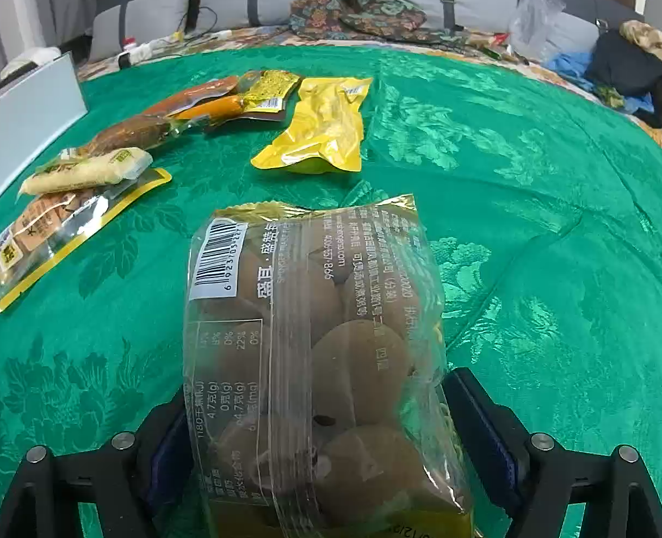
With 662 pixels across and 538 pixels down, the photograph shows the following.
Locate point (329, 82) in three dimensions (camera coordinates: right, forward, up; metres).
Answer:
(-0.001, 0.261, 0.163)

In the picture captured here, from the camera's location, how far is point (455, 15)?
0.826m

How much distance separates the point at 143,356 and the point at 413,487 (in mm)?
115

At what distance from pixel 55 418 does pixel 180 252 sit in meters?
0.105

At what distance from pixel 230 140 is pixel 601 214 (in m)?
0.282

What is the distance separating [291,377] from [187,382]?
2.8 centimetres

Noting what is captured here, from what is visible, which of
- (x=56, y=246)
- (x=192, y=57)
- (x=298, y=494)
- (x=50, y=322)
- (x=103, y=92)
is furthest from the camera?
(x=192, y=57)

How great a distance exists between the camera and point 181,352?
0.125m

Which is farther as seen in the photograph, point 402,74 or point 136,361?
point 402,74

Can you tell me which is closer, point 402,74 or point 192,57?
point 402,74

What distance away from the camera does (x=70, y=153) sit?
0.167 m

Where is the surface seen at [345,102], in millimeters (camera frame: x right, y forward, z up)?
(11, 235, 127)

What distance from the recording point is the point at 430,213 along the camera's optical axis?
17.5cm

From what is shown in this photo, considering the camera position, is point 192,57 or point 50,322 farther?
point 192,57

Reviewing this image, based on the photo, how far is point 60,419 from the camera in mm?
100

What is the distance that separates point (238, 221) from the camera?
100 millimetres

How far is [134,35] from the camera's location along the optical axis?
968mm

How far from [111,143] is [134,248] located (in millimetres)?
84

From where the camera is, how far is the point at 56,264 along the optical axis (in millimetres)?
157

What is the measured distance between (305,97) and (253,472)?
264mm

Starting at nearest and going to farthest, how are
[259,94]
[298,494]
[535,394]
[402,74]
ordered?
[298,494], [535,394], [259,94], [402,74]

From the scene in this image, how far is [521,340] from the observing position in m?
0.125

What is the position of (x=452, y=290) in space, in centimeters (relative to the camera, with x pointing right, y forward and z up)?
(5.4, 14.2, -0.9)
